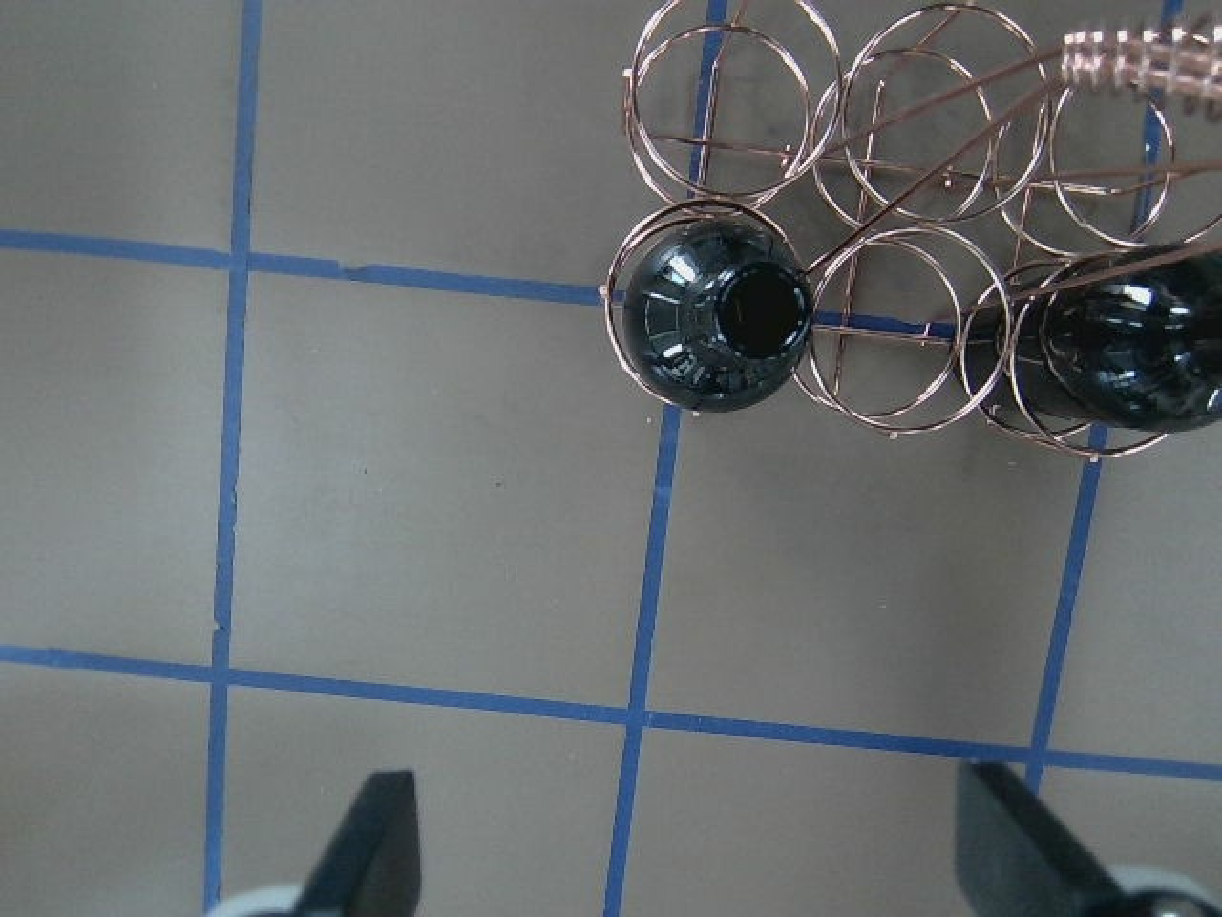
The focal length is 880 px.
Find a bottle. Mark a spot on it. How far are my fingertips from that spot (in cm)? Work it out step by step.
Where the fingertips would meet: pixel (682, 784), depth ≈ 16.0 cm
Bottle: pixel (718, 304), depth ≈ 23.3 cm
Forward = object depth - fingertip depth = 23.3 - 16.0 = 7.3 cm
Right of the fingertips ≈ 1.5 cm
Down from the fingertips ≈ -9.9 cm
Total distance = √(forward² + right² + down²) = √(7.3² + 1.5² + (-9.9)²) = 12.4 cm
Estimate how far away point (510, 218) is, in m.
0.478
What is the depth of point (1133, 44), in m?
0.165
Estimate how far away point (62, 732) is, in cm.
52.3
